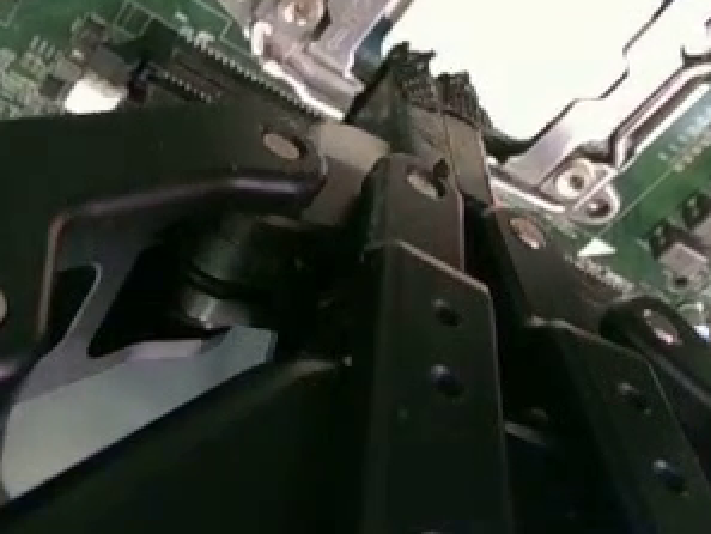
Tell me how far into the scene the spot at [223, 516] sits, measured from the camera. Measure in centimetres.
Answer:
It's roughly 7 cm from the lens.
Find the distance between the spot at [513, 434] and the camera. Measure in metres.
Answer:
About 0.09 m.
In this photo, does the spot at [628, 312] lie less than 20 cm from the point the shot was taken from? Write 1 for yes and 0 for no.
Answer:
1
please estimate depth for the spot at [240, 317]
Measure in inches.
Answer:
Close to 4 in.
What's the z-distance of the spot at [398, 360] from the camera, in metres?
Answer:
Approximately 0.08 m.
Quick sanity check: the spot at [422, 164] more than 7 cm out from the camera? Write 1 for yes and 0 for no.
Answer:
1
